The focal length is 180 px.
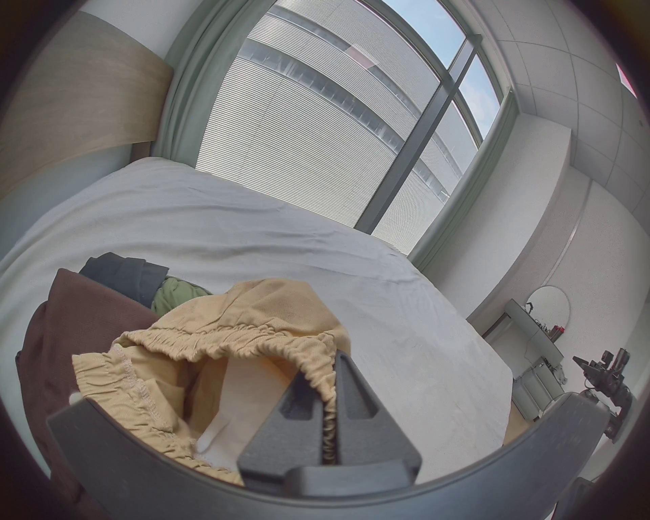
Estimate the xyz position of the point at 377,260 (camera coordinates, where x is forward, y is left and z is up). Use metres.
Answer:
(0.953, -0.295, 0.003)

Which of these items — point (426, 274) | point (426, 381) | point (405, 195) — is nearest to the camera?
point (426, 381)

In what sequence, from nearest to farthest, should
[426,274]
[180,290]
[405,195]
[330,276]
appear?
[180,290]
[330,276]
[405,195]
[426,274]

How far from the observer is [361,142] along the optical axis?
112.5 cm

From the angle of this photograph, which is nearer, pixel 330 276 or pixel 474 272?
pixel 330 276

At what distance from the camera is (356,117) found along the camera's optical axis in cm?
100.1

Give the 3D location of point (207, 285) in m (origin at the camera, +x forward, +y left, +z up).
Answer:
(0.280, 0.211, -0.046)

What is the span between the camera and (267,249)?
481 mm

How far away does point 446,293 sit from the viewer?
1738mm

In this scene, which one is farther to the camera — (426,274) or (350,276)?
(426,274)

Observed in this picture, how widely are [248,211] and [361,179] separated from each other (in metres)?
1.016

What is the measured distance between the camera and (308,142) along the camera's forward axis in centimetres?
101.0

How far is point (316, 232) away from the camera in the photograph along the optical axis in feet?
2.671

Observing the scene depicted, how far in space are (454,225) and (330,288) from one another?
6.264ft

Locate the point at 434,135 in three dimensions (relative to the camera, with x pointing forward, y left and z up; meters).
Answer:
(1.155, -0.957, 1.084)

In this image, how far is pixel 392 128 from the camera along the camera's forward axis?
112.0 centimetres

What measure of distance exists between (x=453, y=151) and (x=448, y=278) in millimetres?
1362

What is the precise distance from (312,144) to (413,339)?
3.950 ft

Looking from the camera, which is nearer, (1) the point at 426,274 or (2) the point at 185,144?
(2) the point at 185,144

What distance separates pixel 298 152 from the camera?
1024 mm

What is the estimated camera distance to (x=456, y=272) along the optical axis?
1.686 metres

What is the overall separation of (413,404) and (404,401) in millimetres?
29

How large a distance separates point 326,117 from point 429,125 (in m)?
0.867
